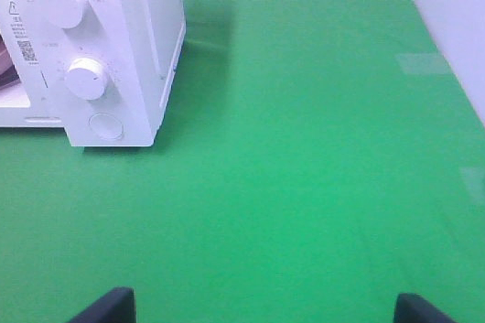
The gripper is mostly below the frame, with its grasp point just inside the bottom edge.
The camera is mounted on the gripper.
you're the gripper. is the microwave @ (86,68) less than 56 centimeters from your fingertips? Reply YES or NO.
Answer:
YES
